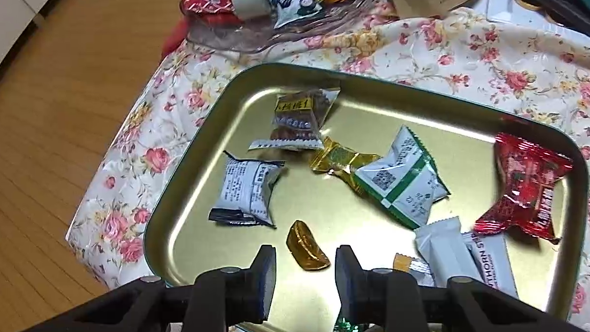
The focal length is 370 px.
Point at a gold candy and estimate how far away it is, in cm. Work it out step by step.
Pixel: (301, 243)
Opposite edges: (291, 226), (318, 269)
Apparent span = sqrt((318 - 291)^2 + (269 - 226)^2) = 51 px
True span ≈ 3.5 cm
Distance from the camera = focal length * true span / apparent span = 370 * 3.5 / 51 = 25.4 cm
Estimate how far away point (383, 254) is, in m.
0.24
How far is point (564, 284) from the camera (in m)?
0.19
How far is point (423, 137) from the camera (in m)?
0.28
